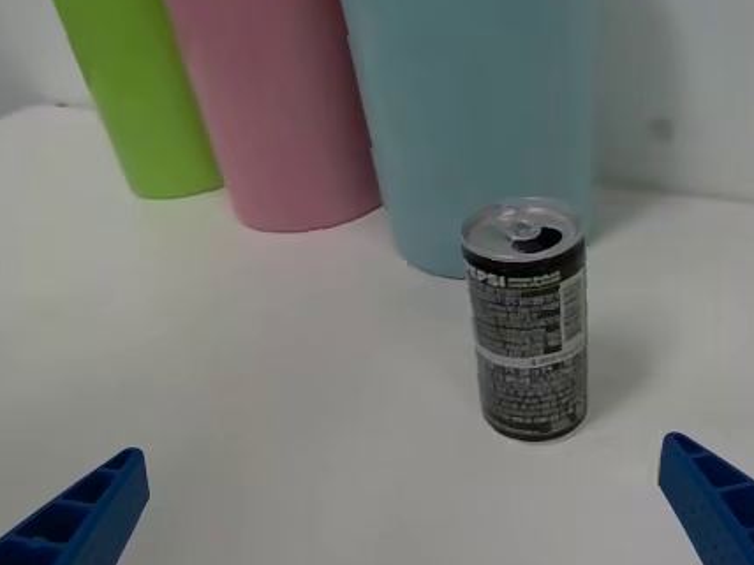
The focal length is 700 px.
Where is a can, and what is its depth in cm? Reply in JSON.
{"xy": [529, 317], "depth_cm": 28.7}
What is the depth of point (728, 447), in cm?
30.0
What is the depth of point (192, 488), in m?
0.336
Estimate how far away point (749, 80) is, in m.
0.440
